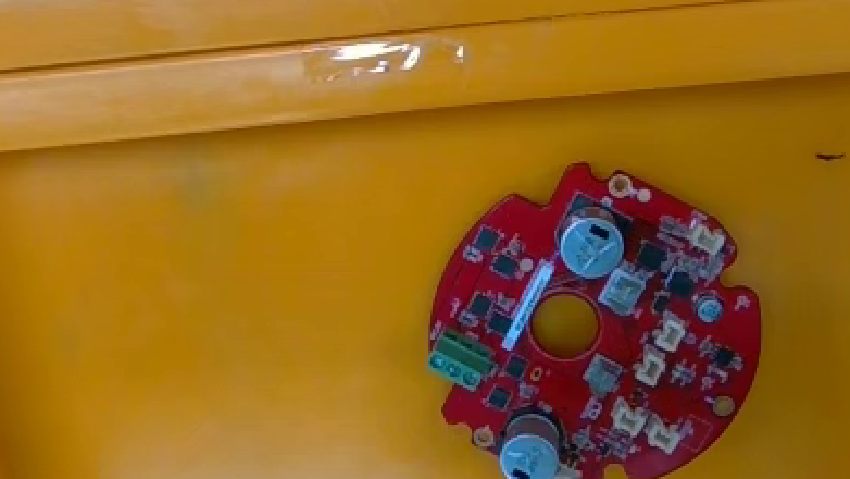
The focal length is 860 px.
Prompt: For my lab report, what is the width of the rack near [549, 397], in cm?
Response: not in frame

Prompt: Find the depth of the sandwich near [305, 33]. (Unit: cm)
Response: no sandwich in this image

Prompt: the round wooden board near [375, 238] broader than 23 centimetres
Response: not in this picture

